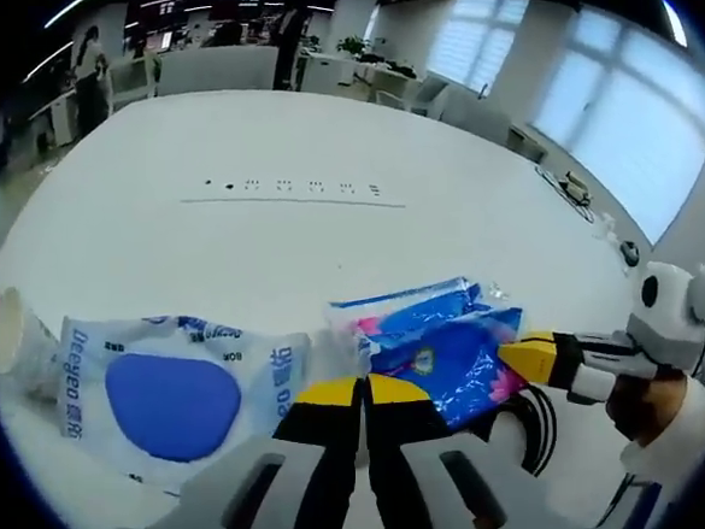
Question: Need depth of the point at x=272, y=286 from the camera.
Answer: I'd estimate 21.2 centimetres.

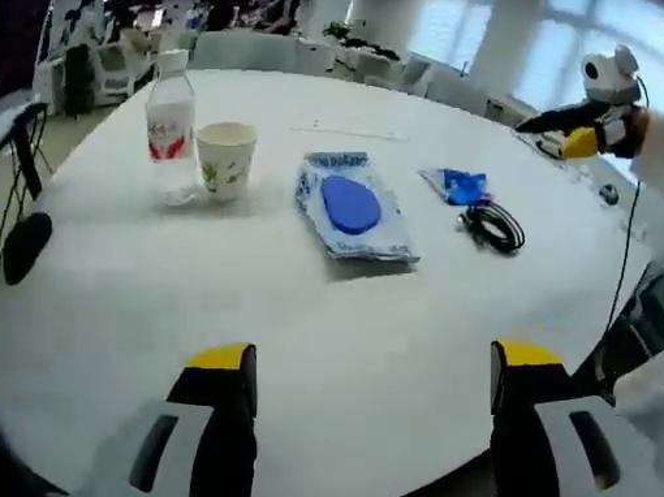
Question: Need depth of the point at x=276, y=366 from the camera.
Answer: I'd estimate 19.6 centimetres.

